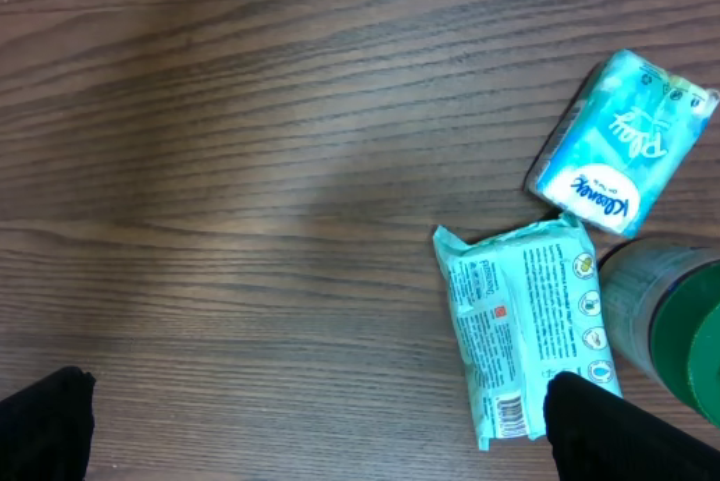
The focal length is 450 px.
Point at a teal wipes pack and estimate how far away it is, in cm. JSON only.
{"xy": [521, 278], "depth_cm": 21.9}
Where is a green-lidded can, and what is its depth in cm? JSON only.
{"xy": [691, 297], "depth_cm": 16.9}
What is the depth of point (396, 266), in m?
0.25
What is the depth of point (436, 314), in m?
0.26
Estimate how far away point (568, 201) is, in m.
0.21
